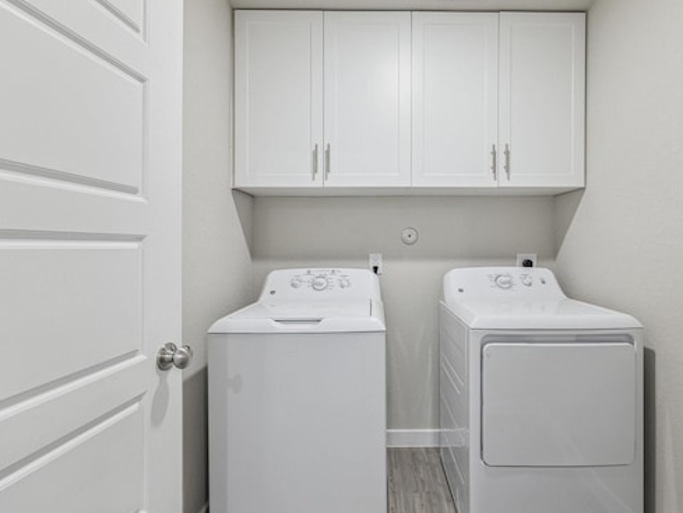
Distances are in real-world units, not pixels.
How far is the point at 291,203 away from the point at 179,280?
4.69ft

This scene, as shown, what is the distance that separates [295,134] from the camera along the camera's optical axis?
210 centimetres

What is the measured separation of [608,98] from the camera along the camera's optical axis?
181cm

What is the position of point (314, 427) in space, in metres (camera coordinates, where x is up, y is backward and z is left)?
(-0.63, -1.55, 0.09)

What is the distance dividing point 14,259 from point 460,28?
2100 mm

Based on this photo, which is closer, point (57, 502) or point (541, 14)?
point (57, 502)

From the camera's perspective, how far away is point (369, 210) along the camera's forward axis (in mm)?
2439

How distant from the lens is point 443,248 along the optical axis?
241cm

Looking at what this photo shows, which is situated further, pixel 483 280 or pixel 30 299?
pixel 483 280

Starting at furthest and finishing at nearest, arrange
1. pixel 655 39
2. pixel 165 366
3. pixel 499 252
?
1. pixel 499 252
2. pixel 655 39
3. pixel 165 366

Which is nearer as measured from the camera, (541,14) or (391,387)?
(541,14)

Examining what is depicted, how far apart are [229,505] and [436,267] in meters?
1.54

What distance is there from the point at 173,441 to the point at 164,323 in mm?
298

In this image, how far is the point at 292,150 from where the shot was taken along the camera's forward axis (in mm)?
2110

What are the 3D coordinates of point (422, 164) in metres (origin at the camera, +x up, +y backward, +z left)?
(0.47, -2.07, -0.42)

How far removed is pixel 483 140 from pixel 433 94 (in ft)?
1.13

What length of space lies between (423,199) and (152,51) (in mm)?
1708

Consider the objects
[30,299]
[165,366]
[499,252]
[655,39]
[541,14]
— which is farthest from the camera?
[499,252]

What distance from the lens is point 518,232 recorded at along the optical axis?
7.80 ft

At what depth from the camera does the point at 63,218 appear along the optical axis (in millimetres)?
729

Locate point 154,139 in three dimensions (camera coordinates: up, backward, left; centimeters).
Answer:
(27, -99, 42)

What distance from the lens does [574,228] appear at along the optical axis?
2118 mm

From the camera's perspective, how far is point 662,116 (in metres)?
1.44
